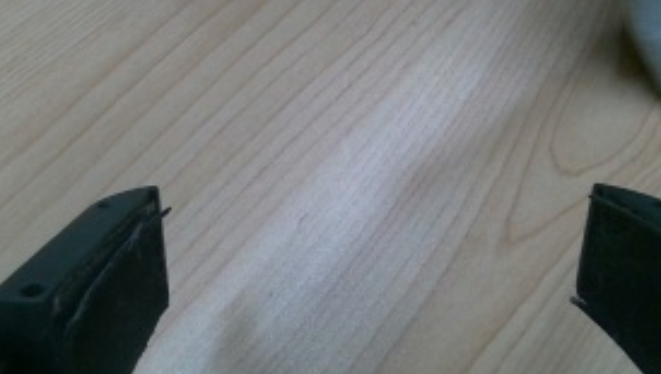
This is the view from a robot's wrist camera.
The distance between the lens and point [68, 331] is 2.5 inches.
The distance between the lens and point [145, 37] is 7.0 inches.
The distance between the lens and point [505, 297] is 5.6 inches.
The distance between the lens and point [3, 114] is 6.5 inches.
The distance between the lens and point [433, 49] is 6.9 inches.
